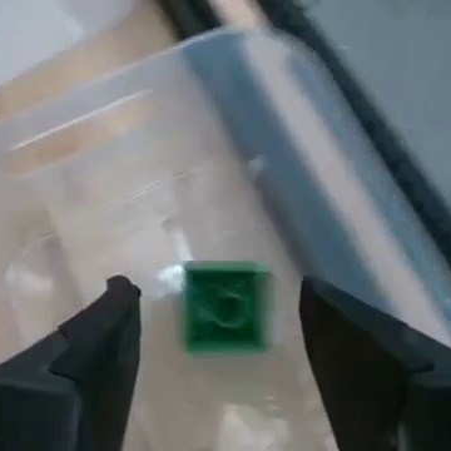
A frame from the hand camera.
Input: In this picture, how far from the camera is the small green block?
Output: I'd estimate 15.6 cm.
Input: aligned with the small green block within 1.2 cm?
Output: No
